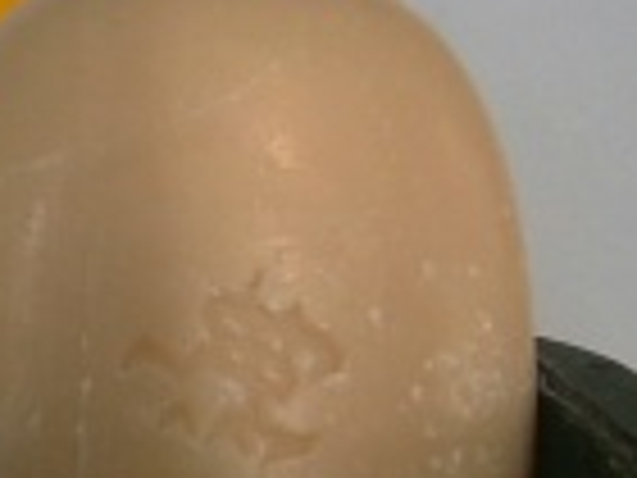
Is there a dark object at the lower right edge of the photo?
Yes, a dark, rounded object shows at the lower right edge.
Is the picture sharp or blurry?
The picture is blurry, with soft fine detail.
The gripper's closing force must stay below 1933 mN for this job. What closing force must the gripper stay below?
The gripper must stay below 1933 mN.
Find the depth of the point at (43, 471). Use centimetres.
~6.8cm
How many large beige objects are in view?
There is one large beige object.
